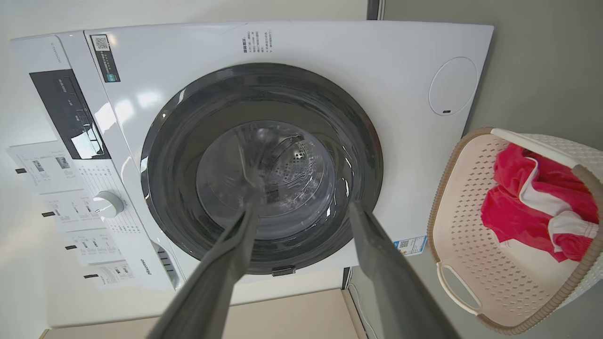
[INFO] farther one between the point at (116,105) and the basket located at (459,221): the basket located at (459,221)
[INFO] farther one between the point at (281,57) and the point at (179,155): the point at (179,155)
[INFO] the basket located at (459,221) ↔ the point at (179,155) distance: 0.541 metres
[INFO] range to the point at (154,115): 0.393 metres
[INFO] depth of the point at (447,41): 0.378 metres
[INFO] Distance (the point at (116,105), the point at (154,115)): 0.063 metres
[INFO] the point at (100,41) distance from lens: 0.334 metres
